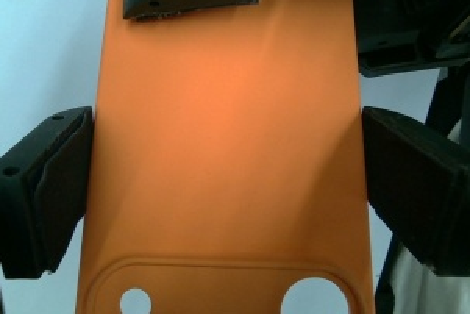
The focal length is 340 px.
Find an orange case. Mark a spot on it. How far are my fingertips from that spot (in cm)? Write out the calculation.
Where the fingertips would meet: pixel (234, 132), depth ≈ 11.2 cm
Orange case: pixel (225, 216), depth ≈ 8.6 cm
Forward = object depth - fingertip depth = 8.6 - 11.2 = -2.6 cm
Right of the fingertips ≈ -0.5 cm
Down from the fingertips ≈ 2.1 cm
Distance = √(forward² + right² + down²) = √((-2.6)² + (-0.5)² + 2.1²) = 3.4 cm
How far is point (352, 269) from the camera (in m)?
0.083
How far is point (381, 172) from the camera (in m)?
0.083
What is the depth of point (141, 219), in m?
0.086
